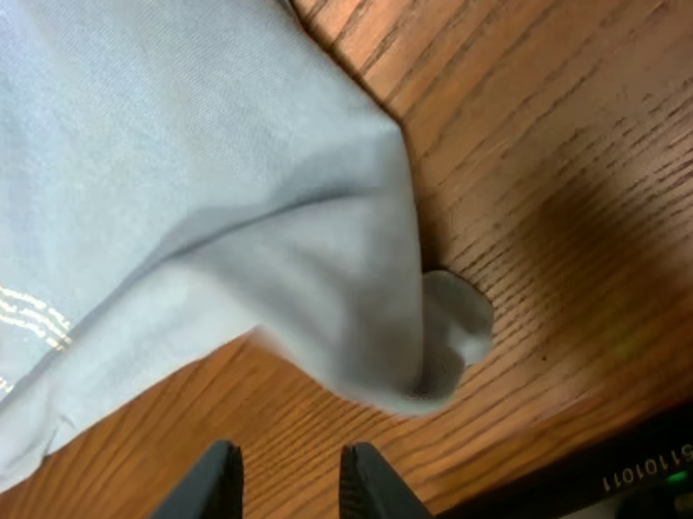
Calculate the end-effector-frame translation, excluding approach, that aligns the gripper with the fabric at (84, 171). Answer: Left by 0.078 m, up by 0.021 m
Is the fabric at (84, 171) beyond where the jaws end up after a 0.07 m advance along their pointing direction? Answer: Yes
